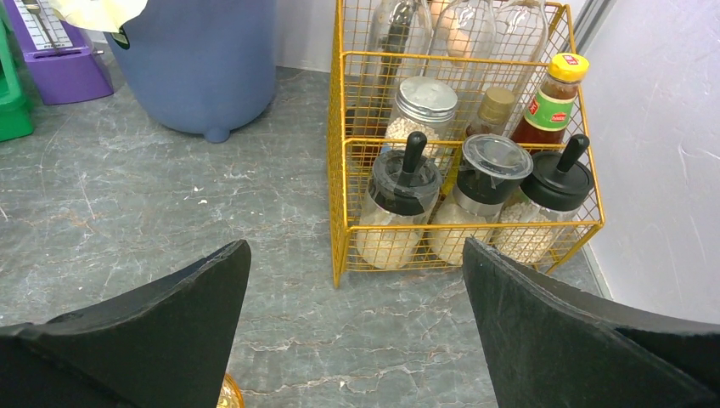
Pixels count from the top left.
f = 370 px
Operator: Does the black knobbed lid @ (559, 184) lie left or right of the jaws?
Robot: right
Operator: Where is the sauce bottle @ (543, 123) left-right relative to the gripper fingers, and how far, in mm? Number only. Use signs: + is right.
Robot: 187
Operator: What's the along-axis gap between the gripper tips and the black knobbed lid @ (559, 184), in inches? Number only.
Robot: 5.8
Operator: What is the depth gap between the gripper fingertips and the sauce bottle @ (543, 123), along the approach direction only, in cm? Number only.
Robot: 21.2
